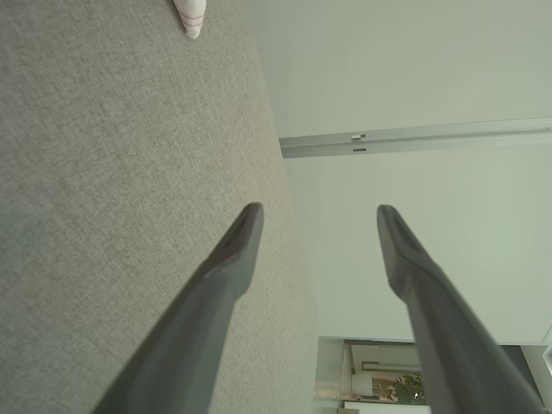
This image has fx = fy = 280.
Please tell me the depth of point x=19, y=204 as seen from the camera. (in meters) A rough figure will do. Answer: 0.12 meters.
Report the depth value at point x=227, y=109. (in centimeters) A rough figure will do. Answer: It's roughly 27 centimeters from the lens.
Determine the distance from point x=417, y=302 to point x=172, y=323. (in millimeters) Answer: About 60 millimeters.
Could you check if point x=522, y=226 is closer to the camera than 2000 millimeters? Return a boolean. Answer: true
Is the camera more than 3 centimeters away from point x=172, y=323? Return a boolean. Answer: true
